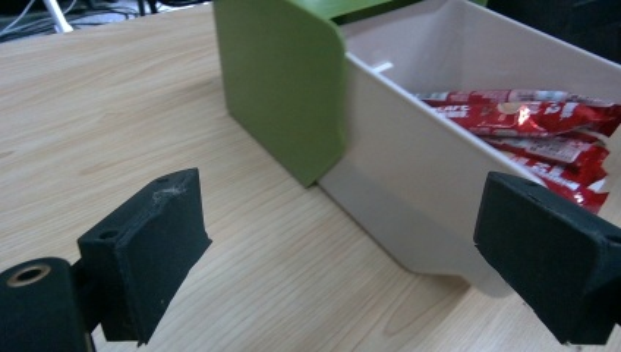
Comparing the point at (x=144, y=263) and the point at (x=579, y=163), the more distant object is the point at (x=579, y=163).
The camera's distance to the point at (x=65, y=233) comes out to 21 cm.
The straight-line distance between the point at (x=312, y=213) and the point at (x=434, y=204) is 10 cm.
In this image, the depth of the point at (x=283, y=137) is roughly 24 cm.
